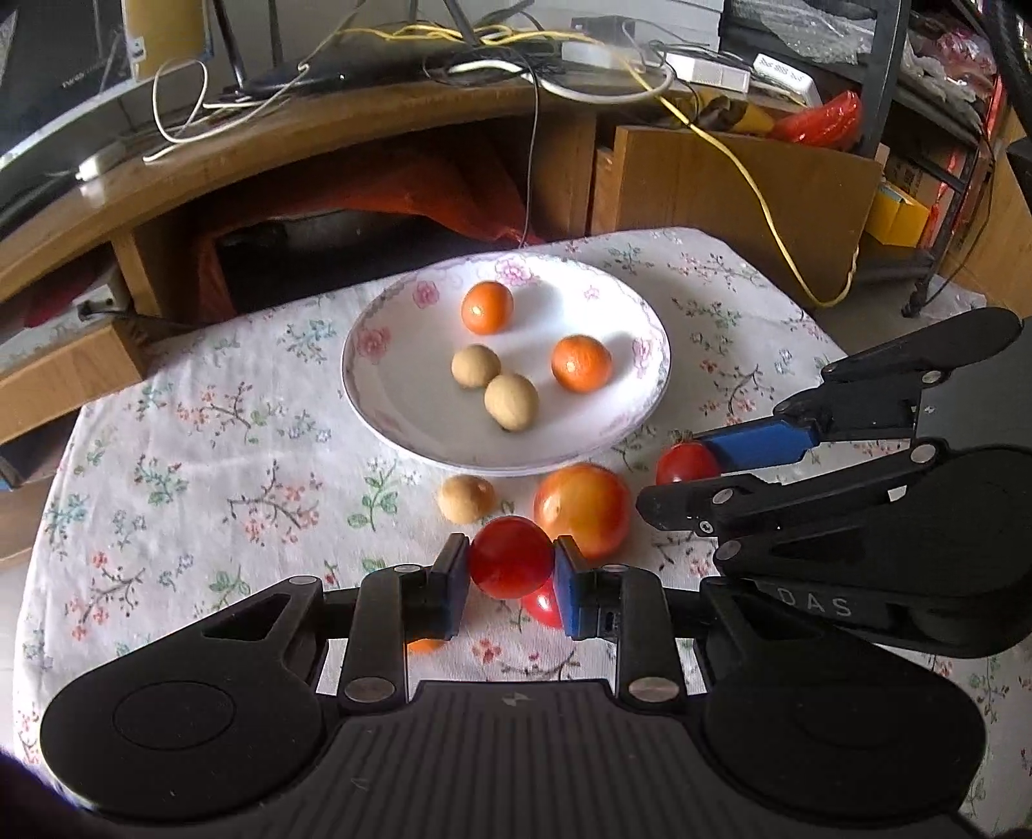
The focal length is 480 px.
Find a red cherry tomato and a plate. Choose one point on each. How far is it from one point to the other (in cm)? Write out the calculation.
Red cherry tomato: pixel (511, 555), depth: about 13.9 cm
Plate: pixel (387, 401), depth: about 25.1 cm
Offset across the image: about 8.6 cm
Depth offset = 25.1 - 13.9 = 11.2 cm
Distance = sqrt(offset across the image^2 + depth offset^2) = sqrt(8.6^2 + 11.2^2) = 14.1 cm
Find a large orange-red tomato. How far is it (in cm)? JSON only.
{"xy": [582, 510], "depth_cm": 19.1}
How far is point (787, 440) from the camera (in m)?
0.150
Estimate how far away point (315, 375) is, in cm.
29.2
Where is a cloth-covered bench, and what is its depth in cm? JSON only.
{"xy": [194, 452], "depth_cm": 24.5}
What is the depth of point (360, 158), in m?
0.390
